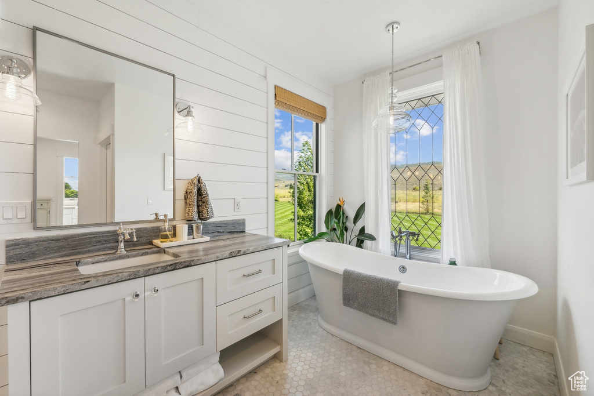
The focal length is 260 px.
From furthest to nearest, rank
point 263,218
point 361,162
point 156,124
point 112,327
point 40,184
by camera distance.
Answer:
point 361,162
point 263,218
point 156,124
point 40,184
point 112,327

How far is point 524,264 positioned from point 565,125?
1.17 meters

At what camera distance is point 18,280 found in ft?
3.49

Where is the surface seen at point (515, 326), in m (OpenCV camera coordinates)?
(1.83, 1.07, 2.20)

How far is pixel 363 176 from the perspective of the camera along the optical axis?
3133mm

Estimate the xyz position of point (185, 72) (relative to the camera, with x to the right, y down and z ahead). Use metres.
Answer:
(-0.83, -0.94, 1.96)

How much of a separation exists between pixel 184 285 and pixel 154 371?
0.41 m

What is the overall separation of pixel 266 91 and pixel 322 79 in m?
0.99

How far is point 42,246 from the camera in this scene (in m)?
1.38

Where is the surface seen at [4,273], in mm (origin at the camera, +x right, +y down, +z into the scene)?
(-1291, 336, 1160)

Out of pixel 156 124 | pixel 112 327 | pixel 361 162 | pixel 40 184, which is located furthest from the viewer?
pixel 361 162

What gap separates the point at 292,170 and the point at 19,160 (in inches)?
85.7

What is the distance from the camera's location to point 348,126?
3262 millimetres

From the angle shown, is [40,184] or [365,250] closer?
[40,184]

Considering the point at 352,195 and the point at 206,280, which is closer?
the point at 206,280

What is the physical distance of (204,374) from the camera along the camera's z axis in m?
1.47

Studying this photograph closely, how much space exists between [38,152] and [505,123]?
3246 mm

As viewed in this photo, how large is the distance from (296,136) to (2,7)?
2370 millimetres

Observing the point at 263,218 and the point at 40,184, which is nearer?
the point at 40,184

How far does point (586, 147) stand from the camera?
1.00 m

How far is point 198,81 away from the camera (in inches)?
80.1

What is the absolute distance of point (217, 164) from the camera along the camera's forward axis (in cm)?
215

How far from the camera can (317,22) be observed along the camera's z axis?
2.19 meters
